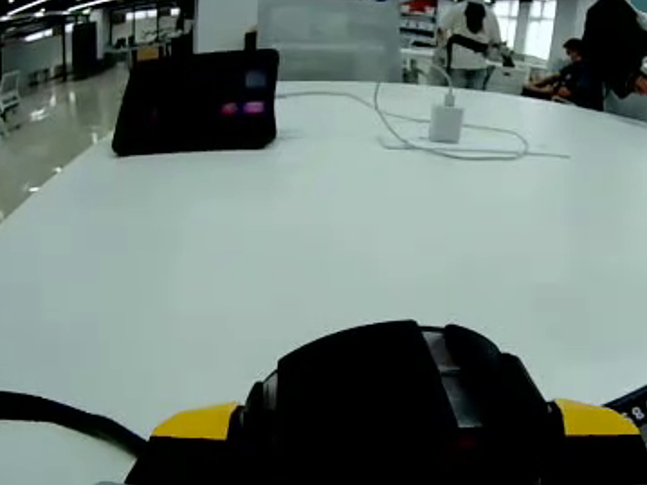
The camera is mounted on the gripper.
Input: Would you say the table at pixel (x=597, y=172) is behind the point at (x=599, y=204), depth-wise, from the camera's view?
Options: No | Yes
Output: Yes
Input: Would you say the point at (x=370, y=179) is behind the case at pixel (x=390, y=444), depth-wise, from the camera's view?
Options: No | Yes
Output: Yes
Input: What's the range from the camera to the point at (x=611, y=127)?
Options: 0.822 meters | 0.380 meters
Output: 0.822 meters
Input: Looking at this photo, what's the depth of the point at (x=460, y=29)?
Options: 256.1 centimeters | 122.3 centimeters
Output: 256.1 centimeters
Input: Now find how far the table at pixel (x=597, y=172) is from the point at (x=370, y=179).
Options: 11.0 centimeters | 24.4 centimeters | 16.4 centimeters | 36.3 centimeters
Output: 36.3 centimeters
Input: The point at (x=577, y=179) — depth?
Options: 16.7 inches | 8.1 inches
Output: 16.7 inches
